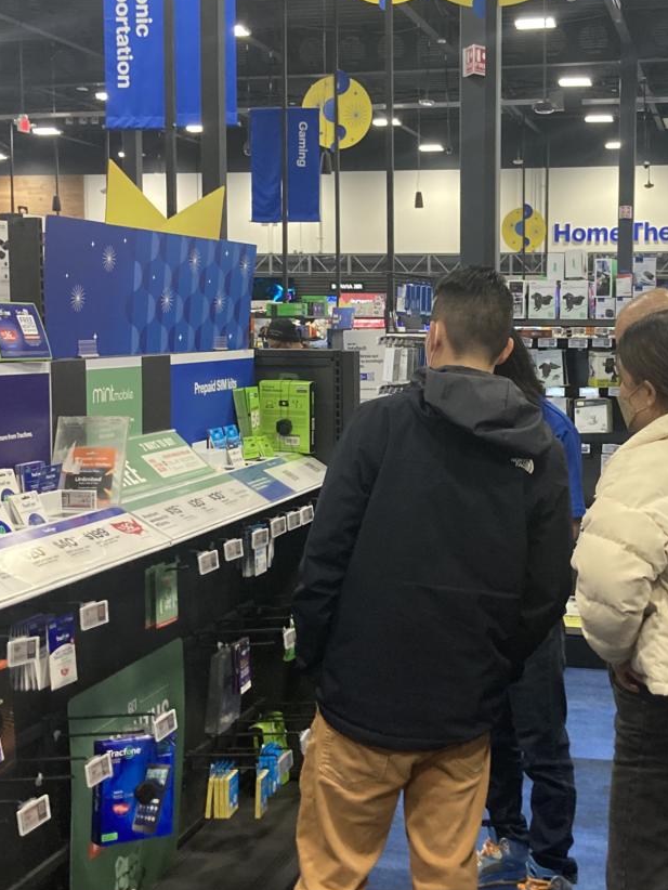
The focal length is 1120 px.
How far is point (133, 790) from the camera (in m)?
2.66
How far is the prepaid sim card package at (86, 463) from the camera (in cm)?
284.0
